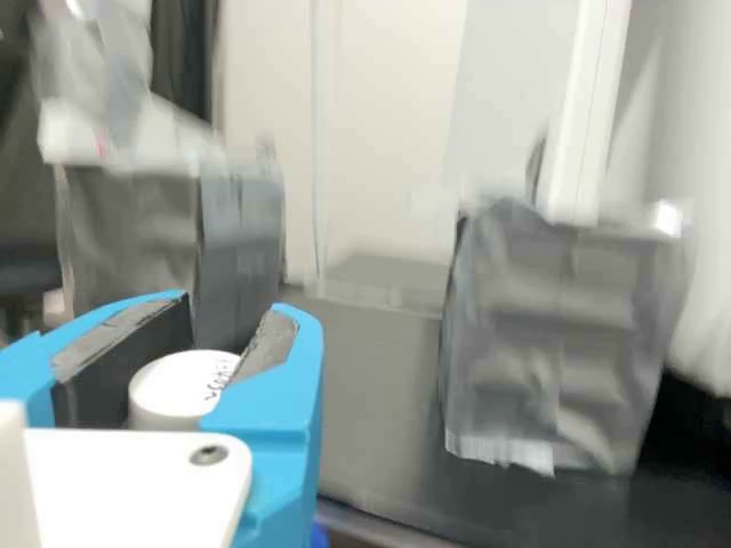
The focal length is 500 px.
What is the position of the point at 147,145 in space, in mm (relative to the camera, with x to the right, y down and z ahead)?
(-139, -81, 315)

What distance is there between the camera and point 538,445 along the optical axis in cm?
23.7

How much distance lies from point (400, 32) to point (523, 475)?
1039mm

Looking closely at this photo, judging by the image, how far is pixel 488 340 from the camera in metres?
0.228

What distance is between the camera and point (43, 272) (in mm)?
370

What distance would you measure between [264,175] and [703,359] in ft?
0.876

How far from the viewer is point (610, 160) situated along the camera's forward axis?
298 mm

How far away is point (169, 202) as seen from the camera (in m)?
0.273

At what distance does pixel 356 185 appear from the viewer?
116.5 centimetres

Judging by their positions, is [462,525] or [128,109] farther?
[128,109]

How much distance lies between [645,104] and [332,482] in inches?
9.96

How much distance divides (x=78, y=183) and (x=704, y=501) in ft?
1.164

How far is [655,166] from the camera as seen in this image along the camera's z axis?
265mm

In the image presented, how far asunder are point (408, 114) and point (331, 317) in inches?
31.53

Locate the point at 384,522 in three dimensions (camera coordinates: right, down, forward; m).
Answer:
(0.005, 0.096, 0.194)

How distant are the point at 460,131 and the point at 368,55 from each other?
696mm

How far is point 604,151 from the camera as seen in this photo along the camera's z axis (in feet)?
0.677

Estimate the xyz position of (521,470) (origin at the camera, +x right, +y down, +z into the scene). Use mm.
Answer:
(69, 90, 228)

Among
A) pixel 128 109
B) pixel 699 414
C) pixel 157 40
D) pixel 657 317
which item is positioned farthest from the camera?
pixel 157 40

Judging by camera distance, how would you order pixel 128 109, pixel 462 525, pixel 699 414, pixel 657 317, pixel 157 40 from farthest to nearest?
pixel 157 40 → pixel 128 109 → pixel 699 414 → pixel 657 317 → pixel 462 525

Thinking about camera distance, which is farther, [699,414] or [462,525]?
[699,414]

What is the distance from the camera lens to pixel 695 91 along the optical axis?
0.242 meters
